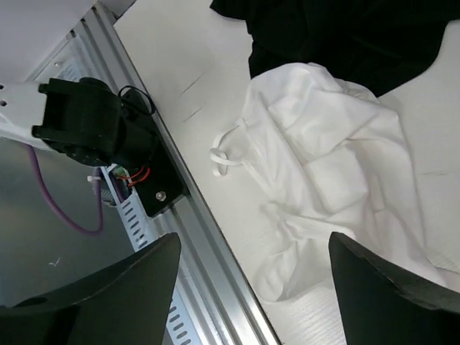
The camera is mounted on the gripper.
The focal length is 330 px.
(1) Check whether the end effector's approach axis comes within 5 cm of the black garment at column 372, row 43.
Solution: nope
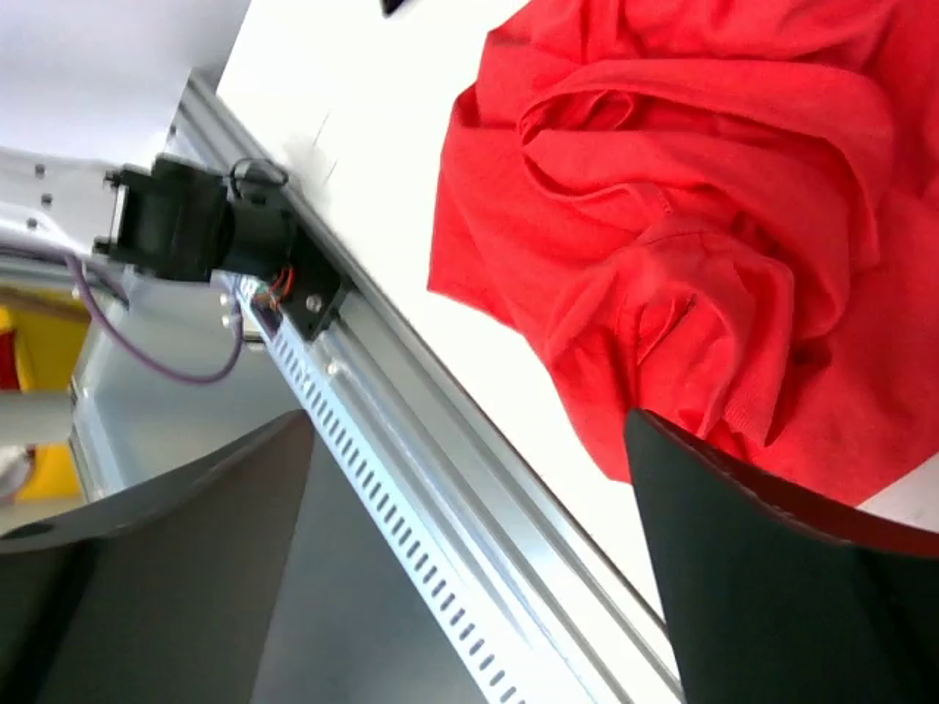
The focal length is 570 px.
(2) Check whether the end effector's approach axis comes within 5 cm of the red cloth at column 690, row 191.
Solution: nope
